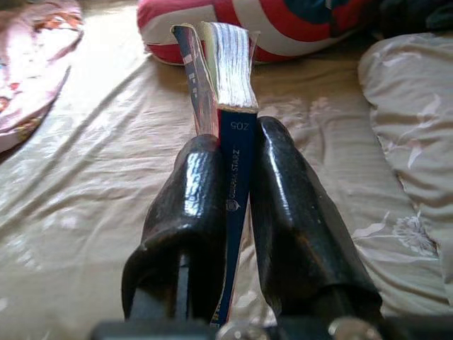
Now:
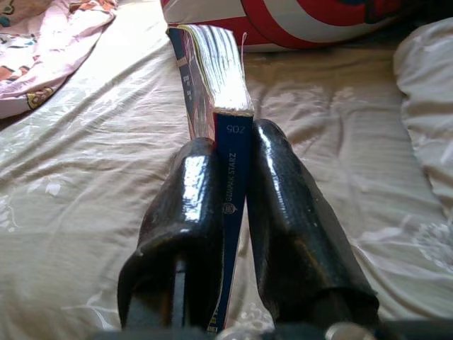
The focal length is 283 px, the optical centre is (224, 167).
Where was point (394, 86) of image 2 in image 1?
[361, 95]
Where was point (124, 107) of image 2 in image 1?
[118, 132]
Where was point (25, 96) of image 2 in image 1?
[15, 130]
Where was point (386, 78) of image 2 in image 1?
[353, 87]
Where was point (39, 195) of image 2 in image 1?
[57, 231]
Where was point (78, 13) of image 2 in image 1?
[45, 32]
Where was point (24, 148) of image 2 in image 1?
[27, 184]
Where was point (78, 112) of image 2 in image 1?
[72, 142]
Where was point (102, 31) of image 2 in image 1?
[72, 50]
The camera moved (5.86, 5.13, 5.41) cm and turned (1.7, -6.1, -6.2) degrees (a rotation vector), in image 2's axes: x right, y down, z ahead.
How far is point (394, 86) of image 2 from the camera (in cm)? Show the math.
Same point in image 1: (361, 95)
Lens distortion: small
Corrected for the turn = (361, 95) rotated by (-1.7, 6.1, 6.2) degrees = (406, 117)
Shift in y = 117 - 86 = 31 px
Pixels from centre = 117 - 167 = -50 px
Depth = (focal length * move down - pixels from centre * move ahead) / shift = (283 * 5.13 - (-50) * 5.41) / 31 = (1451.79 - (-270.5)) / 31 = 1722.29 / 31 = 55.6 cm
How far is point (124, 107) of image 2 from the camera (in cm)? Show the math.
Same point in image 1: (118, 132)
Lens distortion: small
Corrected for the turn = (118, 132) rotated by (-1.7, 6.1, 6.2) degrees = (155, 132)
Shift in x = 155 - 124 = 31 px
Pixels from centre = 155 - 224 = -69 px
Depth = (focal length * move right - pixels from centre * move ahead) / shift = (283 * 5.86 - (-69) * 5.41) / 31 = (1658.38 - (-373.29)) / 31 = 2031.67 / 31 = 65.5 cm
